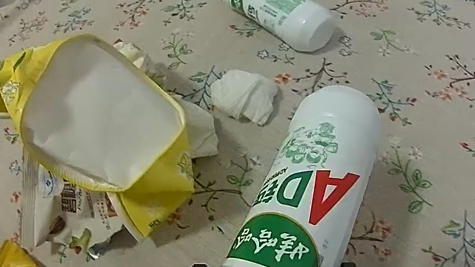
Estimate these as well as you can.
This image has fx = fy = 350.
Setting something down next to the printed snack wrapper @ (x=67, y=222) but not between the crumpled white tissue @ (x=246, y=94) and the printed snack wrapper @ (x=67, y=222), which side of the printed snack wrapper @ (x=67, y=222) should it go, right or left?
Left

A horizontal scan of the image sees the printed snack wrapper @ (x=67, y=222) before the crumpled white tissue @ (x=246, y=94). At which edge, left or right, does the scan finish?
Right

